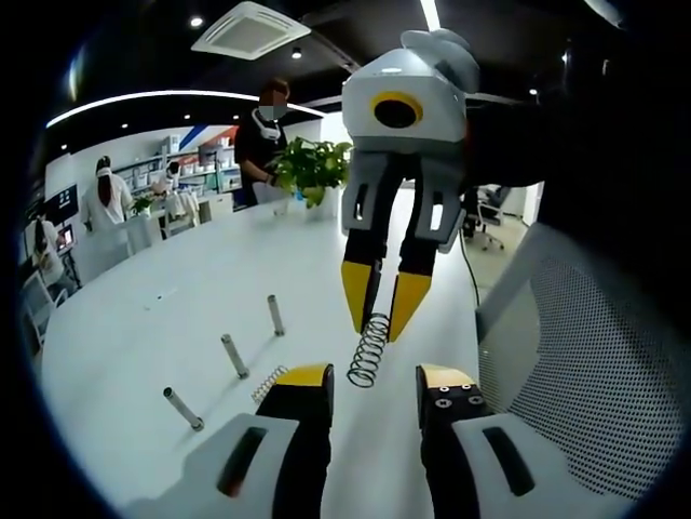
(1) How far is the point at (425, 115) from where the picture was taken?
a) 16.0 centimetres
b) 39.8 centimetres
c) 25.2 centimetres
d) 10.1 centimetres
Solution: d
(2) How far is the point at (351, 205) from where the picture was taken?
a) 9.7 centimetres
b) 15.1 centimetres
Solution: b
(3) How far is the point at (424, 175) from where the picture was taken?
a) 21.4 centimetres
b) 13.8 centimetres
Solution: b
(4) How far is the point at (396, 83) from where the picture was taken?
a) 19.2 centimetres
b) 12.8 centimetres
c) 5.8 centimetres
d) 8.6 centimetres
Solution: d
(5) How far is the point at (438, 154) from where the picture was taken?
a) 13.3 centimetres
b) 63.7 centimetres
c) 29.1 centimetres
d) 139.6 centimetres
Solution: a
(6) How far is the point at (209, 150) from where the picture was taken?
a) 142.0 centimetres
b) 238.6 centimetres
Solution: b
